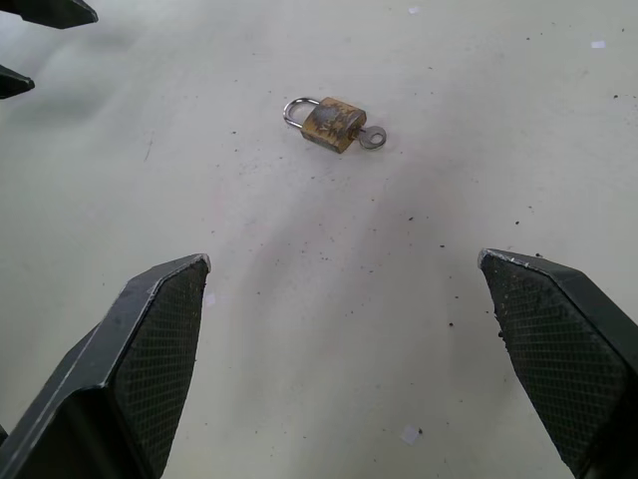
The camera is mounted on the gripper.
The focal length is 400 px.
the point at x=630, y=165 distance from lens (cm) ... 12.8
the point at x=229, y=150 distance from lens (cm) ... 18.6
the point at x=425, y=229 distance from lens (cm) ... 14.0
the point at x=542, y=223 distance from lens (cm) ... 12.8
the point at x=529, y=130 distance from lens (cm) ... 14.4
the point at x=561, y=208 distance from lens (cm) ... 12.9
